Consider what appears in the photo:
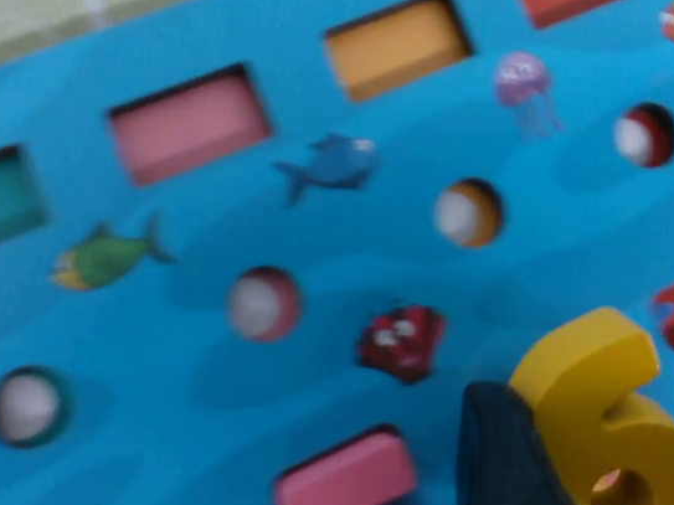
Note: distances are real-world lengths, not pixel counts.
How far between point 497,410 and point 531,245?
0.112 ft

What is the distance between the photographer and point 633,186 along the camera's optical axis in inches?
5.17

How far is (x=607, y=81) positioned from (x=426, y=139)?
0.114 feet

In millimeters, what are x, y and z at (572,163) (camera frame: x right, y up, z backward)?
(40, 15, -130)

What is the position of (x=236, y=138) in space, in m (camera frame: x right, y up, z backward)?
(-0.016, 0.019, -0.123)

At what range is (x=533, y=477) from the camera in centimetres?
8.6

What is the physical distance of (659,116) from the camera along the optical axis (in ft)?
0.45

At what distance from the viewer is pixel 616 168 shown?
131 millimetres

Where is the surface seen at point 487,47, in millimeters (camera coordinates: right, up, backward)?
(26, 35, -131)

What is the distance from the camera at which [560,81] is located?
132mm

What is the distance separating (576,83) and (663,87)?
16 mm

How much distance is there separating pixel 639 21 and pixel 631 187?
31 millimetres

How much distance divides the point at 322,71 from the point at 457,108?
24 millimetres

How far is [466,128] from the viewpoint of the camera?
0.419 feet

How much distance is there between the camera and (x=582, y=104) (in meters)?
0.13

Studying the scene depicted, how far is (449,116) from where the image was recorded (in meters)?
0.13

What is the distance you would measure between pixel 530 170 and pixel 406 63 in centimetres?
2.8

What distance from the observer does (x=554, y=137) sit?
5.13 inches
